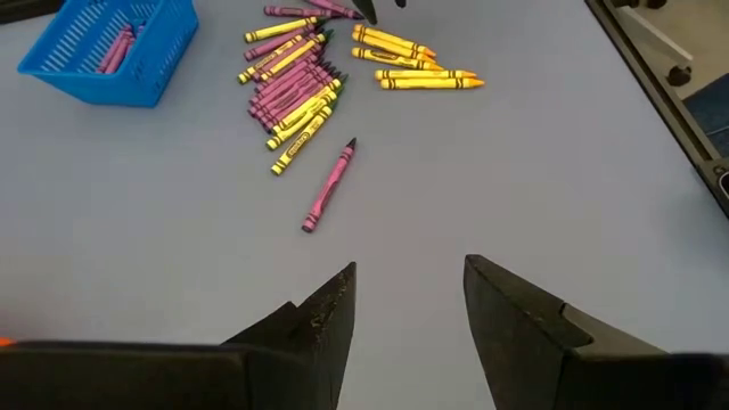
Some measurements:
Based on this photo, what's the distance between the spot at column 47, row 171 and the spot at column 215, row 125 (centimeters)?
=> It comes to 17.1 centimeters.
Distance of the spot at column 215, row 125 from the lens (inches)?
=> Looks like 13.8 inches.
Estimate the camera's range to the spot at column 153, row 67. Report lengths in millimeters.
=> 356 millimeters or so.
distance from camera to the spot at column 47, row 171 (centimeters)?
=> The camera is 35.3 centimeters from the spot at column 47, row 171.
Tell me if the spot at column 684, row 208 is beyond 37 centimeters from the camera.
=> no
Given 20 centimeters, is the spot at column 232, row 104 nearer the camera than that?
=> no
